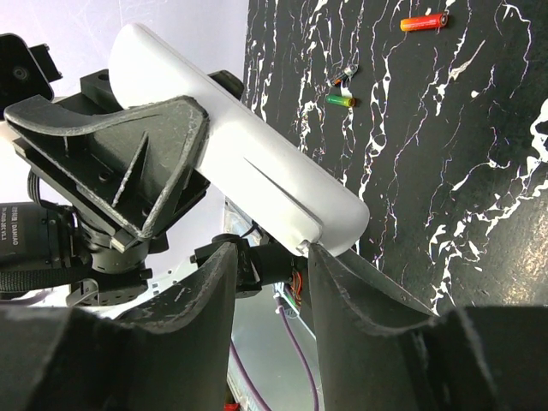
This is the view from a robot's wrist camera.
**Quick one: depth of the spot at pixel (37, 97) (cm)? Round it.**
18 centimetres.

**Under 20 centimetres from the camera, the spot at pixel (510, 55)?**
Nope.

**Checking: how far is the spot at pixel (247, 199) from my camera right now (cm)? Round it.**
15 centimetres.

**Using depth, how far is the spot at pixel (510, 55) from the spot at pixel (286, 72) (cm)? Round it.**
33 centimetres.

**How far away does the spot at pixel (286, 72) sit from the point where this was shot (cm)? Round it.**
51 centimetres.

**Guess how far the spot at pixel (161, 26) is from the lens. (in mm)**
582 millimetres.

